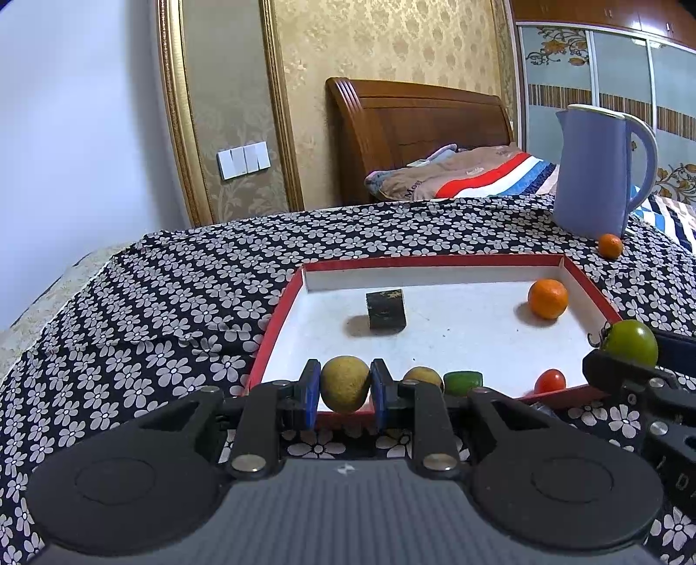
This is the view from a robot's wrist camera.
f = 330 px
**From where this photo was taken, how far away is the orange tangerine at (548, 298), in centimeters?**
About 27.3cm from the camera.

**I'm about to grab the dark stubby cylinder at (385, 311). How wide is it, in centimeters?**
Around 3.3cm, I'd say.

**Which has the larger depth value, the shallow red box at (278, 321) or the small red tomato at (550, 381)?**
Looks like the shallow red box.

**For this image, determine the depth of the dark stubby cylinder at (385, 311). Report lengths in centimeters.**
The dark stubby cylinder at (385, 311) sits about 29.0cm away.

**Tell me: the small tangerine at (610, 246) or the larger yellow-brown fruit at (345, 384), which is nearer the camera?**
The nearer one is the larger yellow-brown fruit.

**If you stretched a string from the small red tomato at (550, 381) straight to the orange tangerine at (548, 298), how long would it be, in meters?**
I'd say 0.108m.

